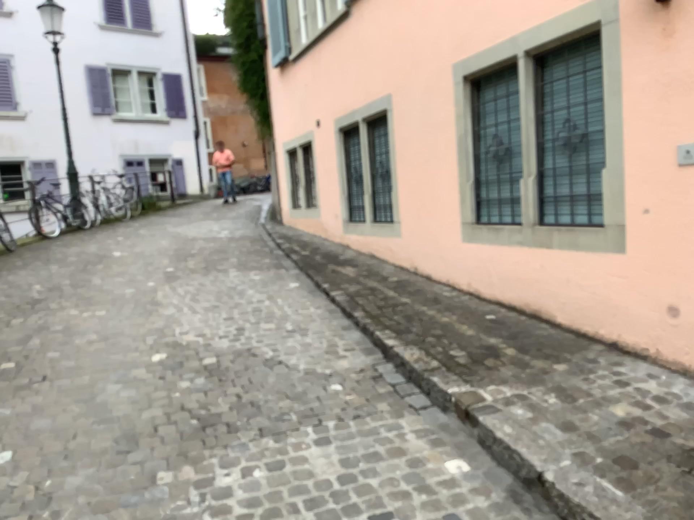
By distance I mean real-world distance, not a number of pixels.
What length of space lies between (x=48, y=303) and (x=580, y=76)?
456cm

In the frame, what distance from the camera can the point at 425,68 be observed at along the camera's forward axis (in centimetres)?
487

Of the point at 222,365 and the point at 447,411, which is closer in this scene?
the point at 447,411

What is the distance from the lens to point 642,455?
2166 mm

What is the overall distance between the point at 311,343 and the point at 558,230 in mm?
1772

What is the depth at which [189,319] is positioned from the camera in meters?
4.42

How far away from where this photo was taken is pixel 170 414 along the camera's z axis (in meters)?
2.89

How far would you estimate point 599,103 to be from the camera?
321cm

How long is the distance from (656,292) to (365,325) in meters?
1.84

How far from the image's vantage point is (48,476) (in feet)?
7.76

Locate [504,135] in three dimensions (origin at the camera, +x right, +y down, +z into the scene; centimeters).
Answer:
(118, -90, 411)

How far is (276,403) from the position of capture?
9.80 feet

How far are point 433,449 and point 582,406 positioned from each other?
0.72 m

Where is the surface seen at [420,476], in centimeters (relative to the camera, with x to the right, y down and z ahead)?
(32, 88, 231)

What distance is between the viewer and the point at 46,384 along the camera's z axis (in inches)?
129

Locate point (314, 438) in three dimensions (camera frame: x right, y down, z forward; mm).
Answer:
(-123, 827, 2625)

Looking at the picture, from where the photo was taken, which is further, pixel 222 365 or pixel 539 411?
pixel 222 365

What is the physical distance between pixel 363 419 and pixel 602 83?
2.27 m

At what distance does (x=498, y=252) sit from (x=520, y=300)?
16.0 inches

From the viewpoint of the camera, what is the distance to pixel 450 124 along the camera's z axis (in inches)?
181

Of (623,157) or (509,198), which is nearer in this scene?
(623,157)

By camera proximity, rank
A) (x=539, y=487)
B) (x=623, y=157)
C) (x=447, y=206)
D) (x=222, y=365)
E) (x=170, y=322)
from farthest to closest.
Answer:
1. (x=447, y=206)
2. (x=170, y=322)
3. (x=222, y=365)
4. (x=623, y=157)
5. (x=539, y=487)

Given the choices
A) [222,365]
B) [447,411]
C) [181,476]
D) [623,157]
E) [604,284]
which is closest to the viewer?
[181,476]
